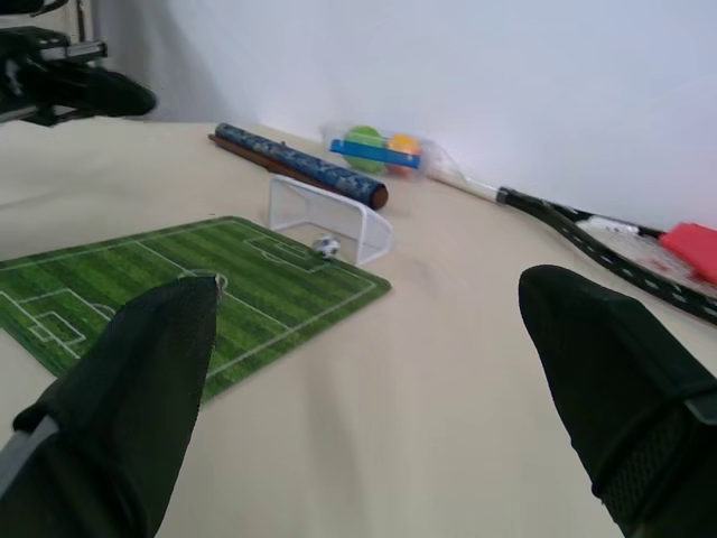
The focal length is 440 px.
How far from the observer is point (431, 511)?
0.183 m

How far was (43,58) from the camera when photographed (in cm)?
26.1

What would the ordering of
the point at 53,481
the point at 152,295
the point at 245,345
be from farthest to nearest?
the point at 245,345 > the point at 152,295 > the point at 53,481

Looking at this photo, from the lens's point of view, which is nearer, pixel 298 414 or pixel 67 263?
pixel 298 414

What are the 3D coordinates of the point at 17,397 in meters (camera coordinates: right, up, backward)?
(-0.156, -0.061, -0.203)

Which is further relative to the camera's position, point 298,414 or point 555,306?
point 298,414

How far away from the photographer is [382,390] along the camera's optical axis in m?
0.250

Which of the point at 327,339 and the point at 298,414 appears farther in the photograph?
the point at 327,339

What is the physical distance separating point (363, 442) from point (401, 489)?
29 millimetres

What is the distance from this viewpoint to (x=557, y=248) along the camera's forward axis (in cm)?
56.1

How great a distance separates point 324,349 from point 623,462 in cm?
22.1

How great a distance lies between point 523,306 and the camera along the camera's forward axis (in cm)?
9.8

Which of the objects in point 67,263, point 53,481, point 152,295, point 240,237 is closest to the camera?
point 53,481

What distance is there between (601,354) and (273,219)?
407mm

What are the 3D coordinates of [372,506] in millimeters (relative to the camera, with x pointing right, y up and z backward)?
(9, -99, -181)

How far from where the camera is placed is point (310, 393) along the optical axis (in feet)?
0.783

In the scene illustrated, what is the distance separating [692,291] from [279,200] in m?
0.428

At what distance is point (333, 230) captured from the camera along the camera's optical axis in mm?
469

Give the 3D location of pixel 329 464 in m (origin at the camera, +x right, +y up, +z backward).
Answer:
(-0.010, -0.089, -0.197)

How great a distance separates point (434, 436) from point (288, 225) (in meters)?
0.298

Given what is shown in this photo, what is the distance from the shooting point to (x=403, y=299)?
1.189 ft

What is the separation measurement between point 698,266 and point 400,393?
1.617 feet

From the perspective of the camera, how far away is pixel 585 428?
0.249 feet
